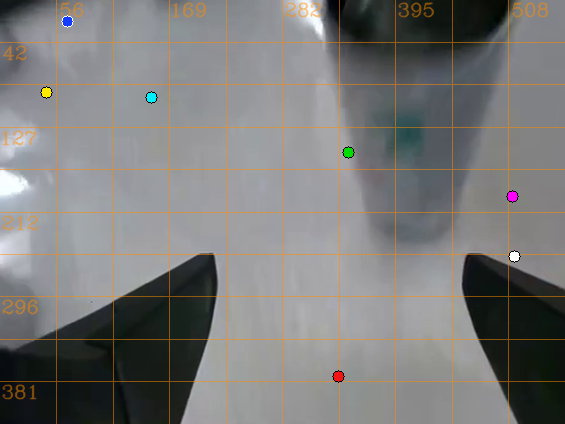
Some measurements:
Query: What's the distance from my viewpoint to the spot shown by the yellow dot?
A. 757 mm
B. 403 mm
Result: B
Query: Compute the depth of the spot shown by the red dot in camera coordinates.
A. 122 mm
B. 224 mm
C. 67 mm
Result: B
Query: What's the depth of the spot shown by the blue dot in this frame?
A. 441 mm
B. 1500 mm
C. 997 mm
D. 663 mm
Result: A
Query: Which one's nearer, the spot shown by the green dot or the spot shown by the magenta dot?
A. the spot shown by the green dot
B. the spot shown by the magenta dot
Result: B
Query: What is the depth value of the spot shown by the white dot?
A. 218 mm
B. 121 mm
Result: A
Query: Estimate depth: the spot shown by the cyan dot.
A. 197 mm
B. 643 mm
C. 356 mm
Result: C
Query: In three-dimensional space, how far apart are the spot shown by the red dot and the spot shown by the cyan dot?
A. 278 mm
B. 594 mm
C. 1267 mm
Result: A
